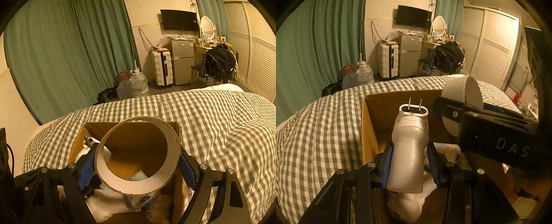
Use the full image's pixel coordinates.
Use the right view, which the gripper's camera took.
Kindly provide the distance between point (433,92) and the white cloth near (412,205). 18.3 cm.
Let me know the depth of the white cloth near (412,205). 10.6 cm.
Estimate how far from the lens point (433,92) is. 18.2 cm.
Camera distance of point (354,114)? 24.3 cm.
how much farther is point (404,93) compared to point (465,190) 12.5 cm.
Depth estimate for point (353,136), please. 20.7 cm.
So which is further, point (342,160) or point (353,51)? Point (353,51).
